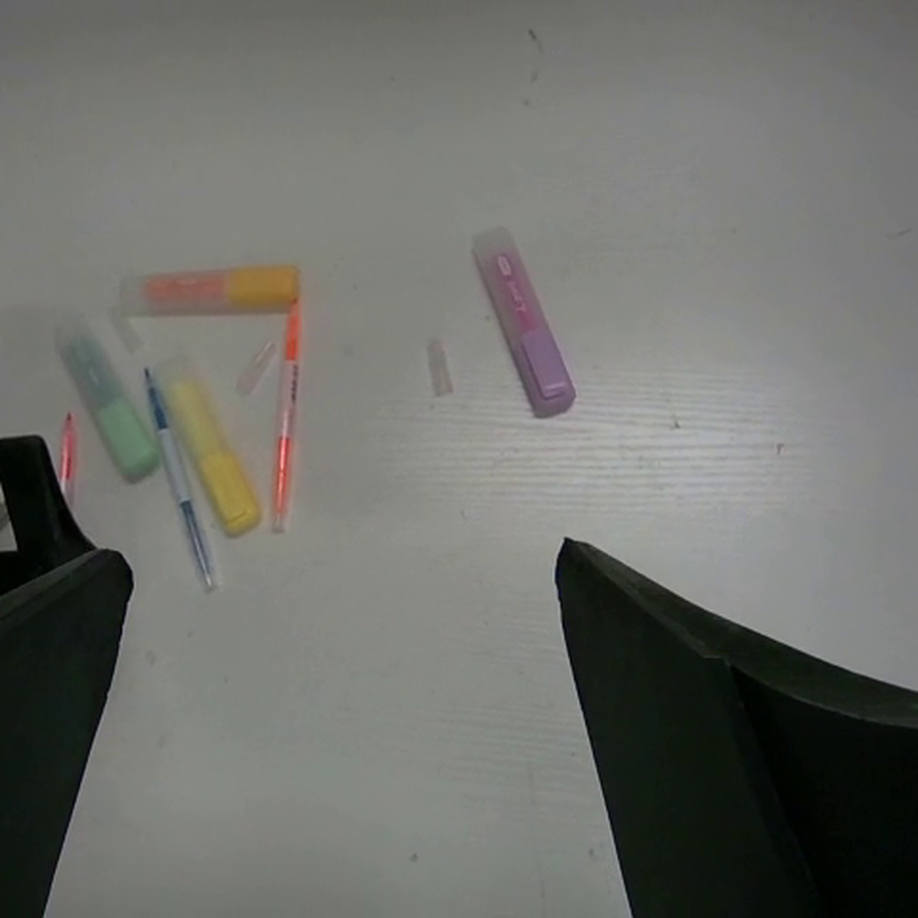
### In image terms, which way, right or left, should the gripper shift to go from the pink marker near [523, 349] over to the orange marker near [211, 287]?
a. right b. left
b

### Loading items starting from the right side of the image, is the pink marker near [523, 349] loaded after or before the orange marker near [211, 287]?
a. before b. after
a

